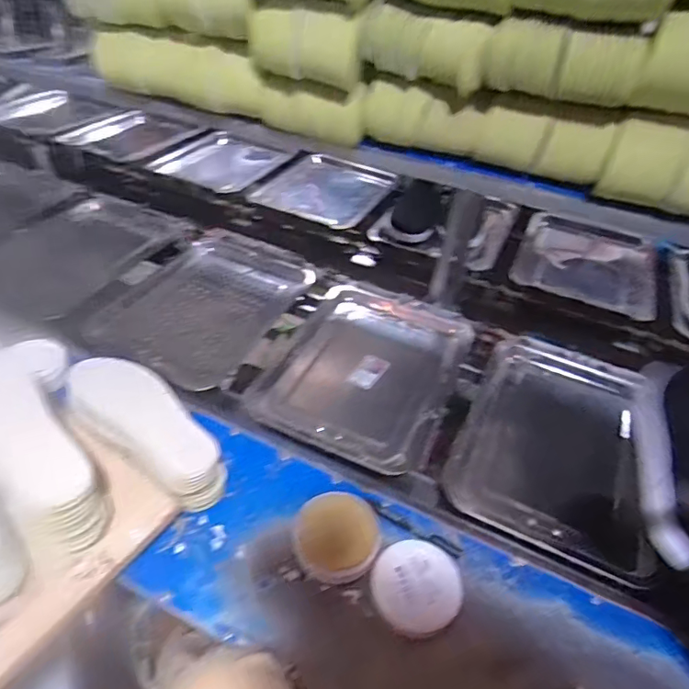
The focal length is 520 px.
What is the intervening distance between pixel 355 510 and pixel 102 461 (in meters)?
0.324

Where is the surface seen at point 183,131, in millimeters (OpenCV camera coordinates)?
(-492, -649, 1575)

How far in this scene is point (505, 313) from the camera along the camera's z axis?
3.456ft

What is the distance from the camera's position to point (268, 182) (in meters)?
1.359

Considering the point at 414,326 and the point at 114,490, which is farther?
the point at 414,326

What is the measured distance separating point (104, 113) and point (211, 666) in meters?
1.711

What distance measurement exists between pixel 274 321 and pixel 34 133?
1.168 m

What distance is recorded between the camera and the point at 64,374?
2.429 ft

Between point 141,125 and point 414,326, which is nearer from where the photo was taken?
point 414,326

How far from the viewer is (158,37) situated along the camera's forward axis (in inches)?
26.74

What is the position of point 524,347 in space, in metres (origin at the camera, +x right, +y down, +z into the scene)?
(0.301, 0.005, 0.866)

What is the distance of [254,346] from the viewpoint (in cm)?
88.9

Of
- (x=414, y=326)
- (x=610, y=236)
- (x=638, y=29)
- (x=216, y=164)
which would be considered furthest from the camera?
(x=216, y=164)

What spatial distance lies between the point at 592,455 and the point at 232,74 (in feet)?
2.390

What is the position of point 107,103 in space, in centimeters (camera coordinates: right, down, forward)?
(-77.3, -78.5, 167.9)

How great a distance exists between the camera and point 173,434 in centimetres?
64.5

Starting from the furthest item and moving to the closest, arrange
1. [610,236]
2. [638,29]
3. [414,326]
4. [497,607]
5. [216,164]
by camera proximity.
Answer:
[216,164] > [610,236] > [414,326] > [497,607] > [638,29]

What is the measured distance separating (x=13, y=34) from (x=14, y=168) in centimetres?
43.1

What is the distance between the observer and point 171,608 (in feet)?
1.906

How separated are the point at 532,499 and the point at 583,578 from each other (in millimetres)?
220

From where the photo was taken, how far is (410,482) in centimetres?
70.7

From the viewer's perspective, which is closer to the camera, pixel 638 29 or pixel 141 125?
pixel 638 29

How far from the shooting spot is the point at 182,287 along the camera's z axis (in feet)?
3.196
